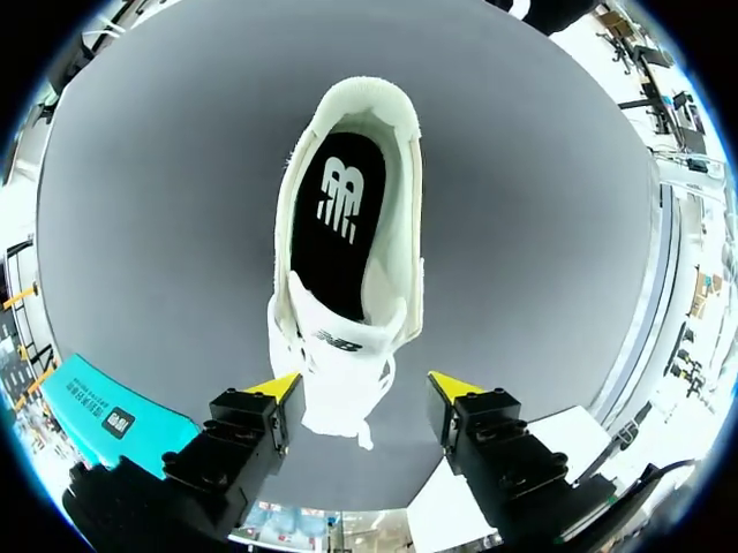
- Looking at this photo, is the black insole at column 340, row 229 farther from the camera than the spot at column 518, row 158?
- nope
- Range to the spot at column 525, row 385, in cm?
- 29.2 centimetres
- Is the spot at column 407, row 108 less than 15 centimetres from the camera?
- yep
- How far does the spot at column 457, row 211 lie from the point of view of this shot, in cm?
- 21.4 centimetres
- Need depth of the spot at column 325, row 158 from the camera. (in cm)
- 14.6 centimetres
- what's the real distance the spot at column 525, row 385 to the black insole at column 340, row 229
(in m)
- 0.350 metres
